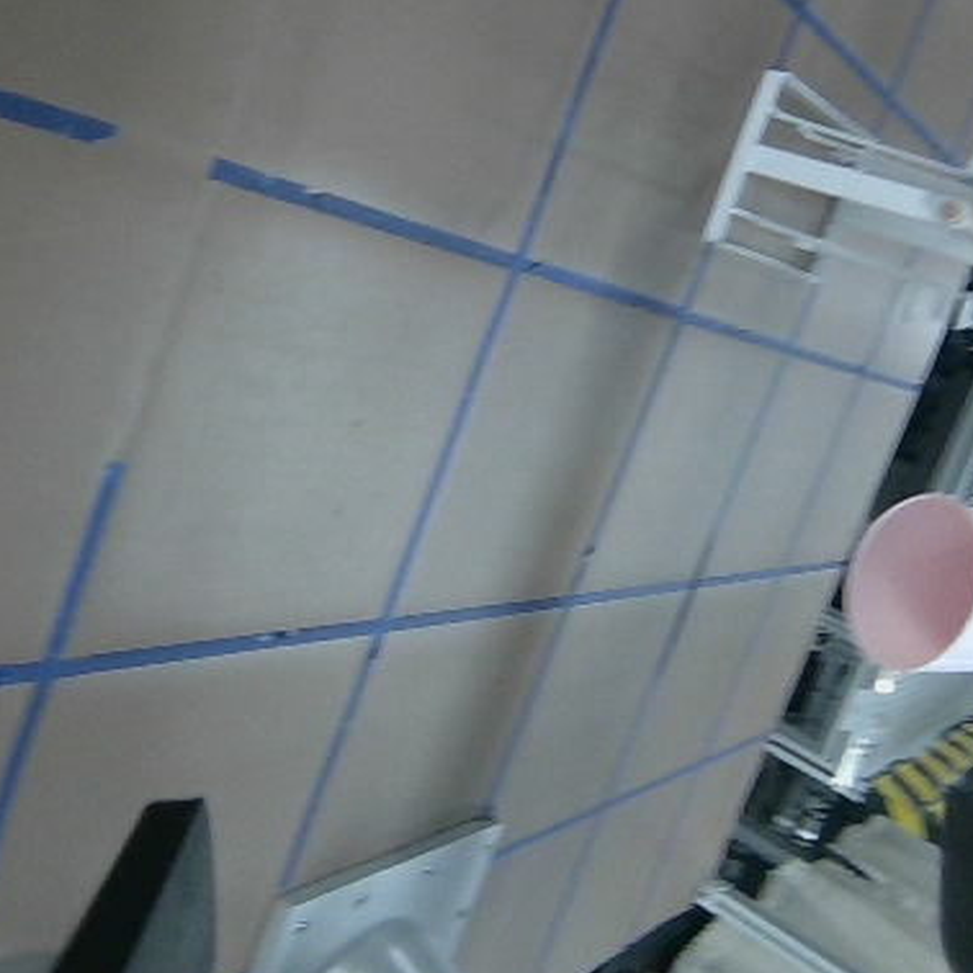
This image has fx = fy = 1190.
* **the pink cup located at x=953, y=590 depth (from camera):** 53 cm
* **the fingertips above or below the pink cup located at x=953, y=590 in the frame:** below
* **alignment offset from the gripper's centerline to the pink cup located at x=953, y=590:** 19 cm to the right / 7 cm down
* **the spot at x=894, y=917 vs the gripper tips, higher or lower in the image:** lower
